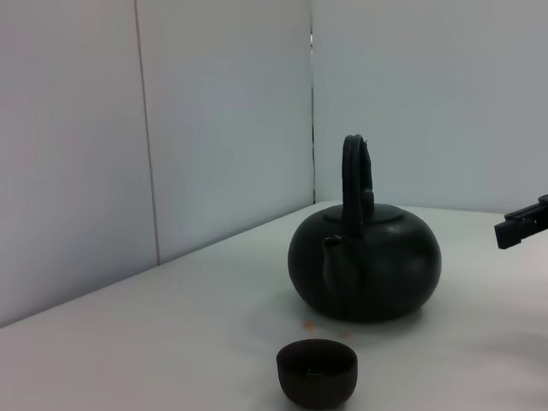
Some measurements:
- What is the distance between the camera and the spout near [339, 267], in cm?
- The spout near [339, 267] sits about 38 cm away.
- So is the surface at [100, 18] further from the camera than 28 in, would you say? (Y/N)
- N
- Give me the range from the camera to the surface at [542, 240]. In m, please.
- It's 0.67 m away.
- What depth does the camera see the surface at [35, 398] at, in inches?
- Roughly 14 in.
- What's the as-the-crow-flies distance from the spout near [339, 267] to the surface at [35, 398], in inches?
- Approximately 9 in.
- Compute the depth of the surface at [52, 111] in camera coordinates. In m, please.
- Somewhere near 0.51 m.
